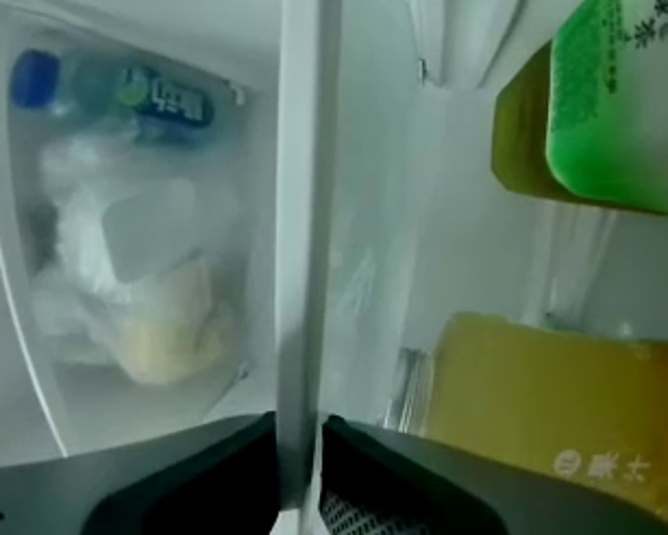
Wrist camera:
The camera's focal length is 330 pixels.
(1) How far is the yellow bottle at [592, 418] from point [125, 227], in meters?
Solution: Around 0.306m.
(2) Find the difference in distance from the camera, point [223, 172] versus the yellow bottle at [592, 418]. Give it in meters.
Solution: Around 0.230m, I think.
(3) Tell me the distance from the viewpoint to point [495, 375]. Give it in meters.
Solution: Point [495, 375] sits about 0.131m away.
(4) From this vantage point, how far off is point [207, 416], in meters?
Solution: Roughly 0.379m.
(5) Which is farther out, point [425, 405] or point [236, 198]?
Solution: I'd go with point [236, 198].
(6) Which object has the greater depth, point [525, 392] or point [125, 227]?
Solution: My answer is point [125, 227].
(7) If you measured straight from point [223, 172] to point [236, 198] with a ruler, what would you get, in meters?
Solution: It's about 0.042m.
